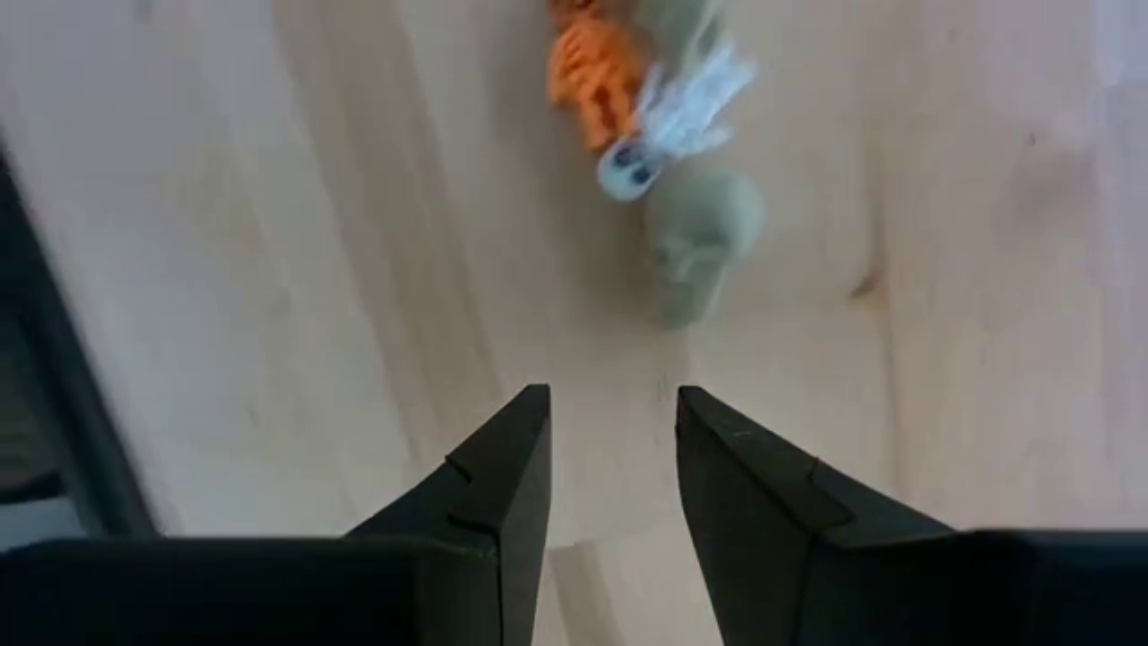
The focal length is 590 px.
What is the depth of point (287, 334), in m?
0.137
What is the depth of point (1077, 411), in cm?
13.0
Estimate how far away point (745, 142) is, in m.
0.122
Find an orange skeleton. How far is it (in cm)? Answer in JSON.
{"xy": [596, 56], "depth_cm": 10.8}
